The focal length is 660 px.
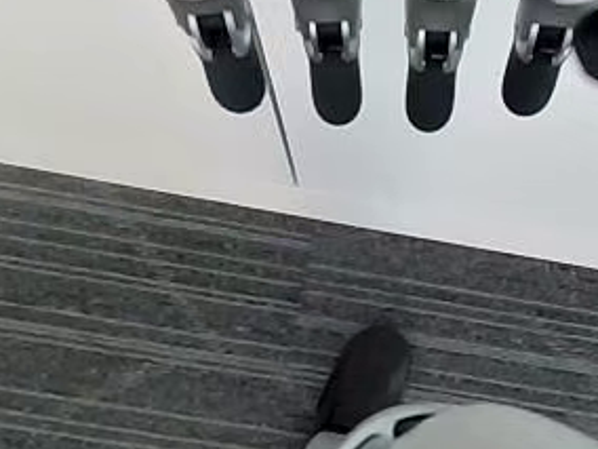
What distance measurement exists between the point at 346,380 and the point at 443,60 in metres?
0.495

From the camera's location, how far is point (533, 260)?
620 millimetres

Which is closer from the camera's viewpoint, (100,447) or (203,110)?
(203,110)

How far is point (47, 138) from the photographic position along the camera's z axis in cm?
59.7

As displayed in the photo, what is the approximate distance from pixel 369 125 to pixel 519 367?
316mm

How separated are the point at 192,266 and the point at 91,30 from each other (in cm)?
32.3

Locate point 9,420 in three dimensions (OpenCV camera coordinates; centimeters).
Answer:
(-25.4, 17.8, 65.4)

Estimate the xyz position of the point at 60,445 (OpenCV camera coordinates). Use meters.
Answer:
(-0.209, 0.200, 0.641)

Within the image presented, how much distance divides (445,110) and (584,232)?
0.399m

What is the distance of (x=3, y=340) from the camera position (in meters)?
0.672

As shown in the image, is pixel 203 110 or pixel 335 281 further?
pixel 335 281

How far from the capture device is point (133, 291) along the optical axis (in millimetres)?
667

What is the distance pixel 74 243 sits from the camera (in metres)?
0.687

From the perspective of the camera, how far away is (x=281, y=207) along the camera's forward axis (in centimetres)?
64.3

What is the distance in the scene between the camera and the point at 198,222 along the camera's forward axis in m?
0.676

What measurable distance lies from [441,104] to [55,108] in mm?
412

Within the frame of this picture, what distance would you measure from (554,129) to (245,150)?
9.57 inches

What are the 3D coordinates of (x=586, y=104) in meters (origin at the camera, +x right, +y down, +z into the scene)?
(0.147, -0.062, 0.315)

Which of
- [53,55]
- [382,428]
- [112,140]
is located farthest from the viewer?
[112,140]

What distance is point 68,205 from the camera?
69.7 centimetres

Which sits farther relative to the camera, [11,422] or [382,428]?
[11,422]

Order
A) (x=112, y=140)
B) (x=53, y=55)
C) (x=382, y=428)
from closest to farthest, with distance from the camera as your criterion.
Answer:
1. (x=382, y=428)
2. (x=53, y=55)
3. (x=112, y=140)

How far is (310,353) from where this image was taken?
0.629 m
